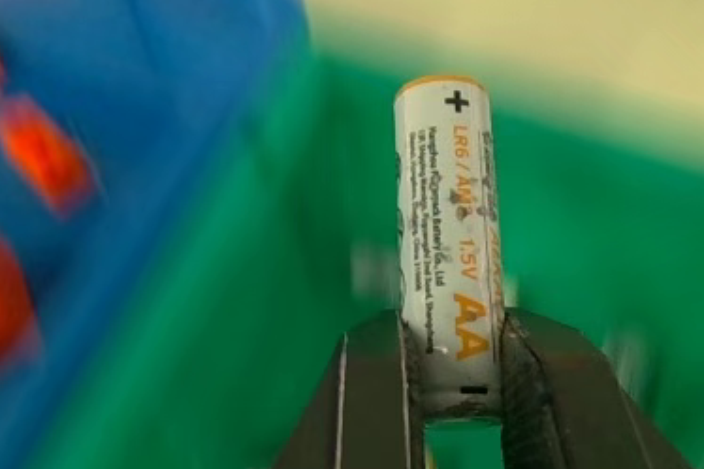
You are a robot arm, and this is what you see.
Q1. The slim silver battery near (452, 277) — depth?
A1. Estimated at 9 centimetres.

Q2. Quick check: the slim silver battery near (452, 277) wider than 3 centimetres? Return a boolean.
A2. False

